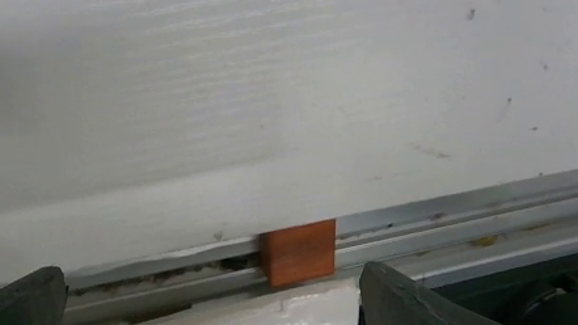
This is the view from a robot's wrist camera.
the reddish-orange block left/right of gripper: Right
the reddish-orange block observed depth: 21.8 centimetres
